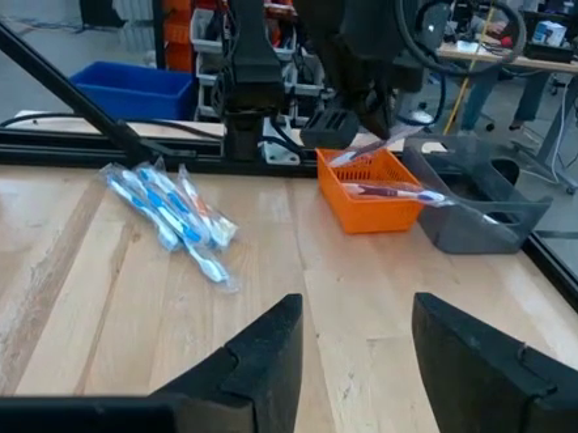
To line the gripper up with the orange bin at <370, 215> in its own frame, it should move 5.5 cm to the right and 9.9 cm down.
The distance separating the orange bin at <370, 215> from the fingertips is 40.8 cm.
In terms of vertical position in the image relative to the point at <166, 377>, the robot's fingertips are further up.
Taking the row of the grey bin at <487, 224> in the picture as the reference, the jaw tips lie below it.
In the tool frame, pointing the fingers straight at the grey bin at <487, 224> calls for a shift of 19.4 cm to the right and 10.8 cm down.
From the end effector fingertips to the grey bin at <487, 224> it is 44.4 cm.
